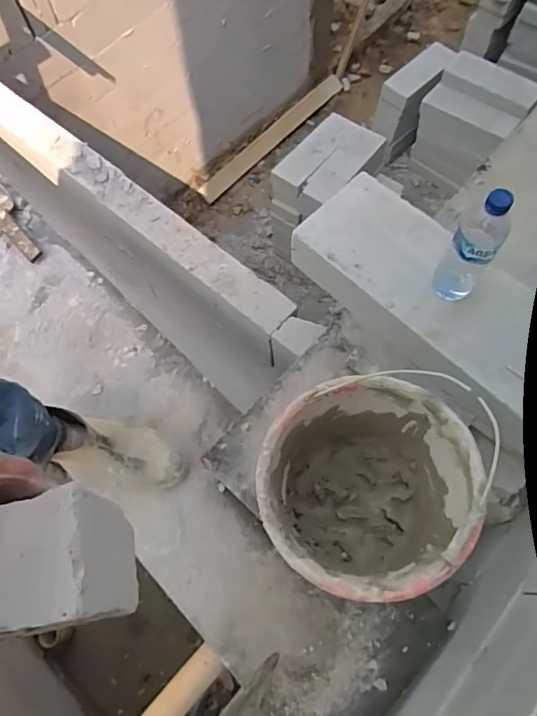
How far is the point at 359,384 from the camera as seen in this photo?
672mm

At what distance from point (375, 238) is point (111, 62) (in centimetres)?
209.3

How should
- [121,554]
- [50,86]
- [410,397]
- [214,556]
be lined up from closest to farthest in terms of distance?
[121,554] < [410,397] < [214,556] < [50,86]

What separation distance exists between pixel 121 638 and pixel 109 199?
6.952 ft

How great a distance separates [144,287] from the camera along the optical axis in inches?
57.48

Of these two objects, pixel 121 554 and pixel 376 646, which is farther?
pixel 376 646

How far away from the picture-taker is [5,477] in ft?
1.23

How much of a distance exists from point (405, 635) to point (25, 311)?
91.7 centimetres

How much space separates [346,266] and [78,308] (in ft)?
1.81

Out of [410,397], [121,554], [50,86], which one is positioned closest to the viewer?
[121,554]

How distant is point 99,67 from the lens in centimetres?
228.9

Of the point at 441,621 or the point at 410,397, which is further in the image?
the point at 441,621

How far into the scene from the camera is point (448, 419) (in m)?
0.64

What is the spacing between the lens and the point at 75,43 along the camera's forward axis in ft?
7.01

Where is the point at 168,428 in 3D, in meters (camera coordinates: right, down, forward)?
(-0.186, 0.131, 0.911)

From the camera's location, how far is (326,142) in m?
2.63

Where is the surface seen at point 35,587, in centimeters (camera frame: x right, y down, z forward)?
(-14.3, 14.1, 30.2)

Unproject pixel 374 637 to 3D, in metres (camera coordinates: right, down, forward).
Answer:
(0.164, 0.433, 0.763)

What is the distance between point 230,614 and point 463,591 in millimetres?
404

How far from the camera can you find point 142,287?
4.784 feet

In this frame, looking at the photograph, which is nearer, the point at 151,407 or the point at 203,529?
the point at 203,529

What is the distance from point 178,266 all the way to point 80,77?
5.274 feet

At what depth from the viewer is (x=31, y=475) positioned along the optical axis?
1.286 ft
